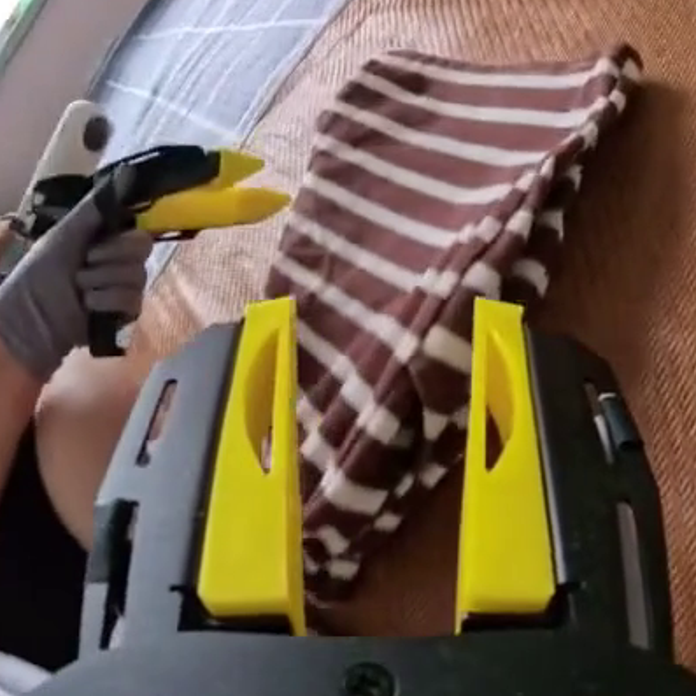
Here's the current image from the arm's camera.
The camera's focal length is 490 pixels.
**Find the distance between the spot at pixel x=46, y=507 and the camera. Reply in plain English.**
0.465 metres, roughly.

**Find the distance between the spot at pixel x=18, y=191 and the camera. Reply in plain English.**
Close to 2.355 metres.

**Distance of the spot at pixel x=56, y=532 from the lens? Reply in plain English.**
The camera is 0.458 metres from the spot at pixel x=56, y=532.

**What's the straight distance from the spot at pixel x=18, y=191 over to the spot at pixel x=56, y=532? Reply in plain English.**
2.656 metres

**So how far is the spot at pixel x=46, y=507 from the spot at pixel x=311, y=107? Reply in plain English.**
~0.581 metres

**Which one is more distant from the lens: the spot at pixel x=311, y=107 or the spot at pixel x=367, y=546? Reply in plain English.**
The farther one is the spot at pixel x=311, y=107.

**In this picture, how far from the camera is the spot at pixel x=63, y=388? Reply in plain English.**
Looks like 0.516 metres.

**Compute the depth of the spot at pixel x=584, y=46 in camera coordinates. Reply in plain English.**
Roughly 0.342 metres from the viewpoint.

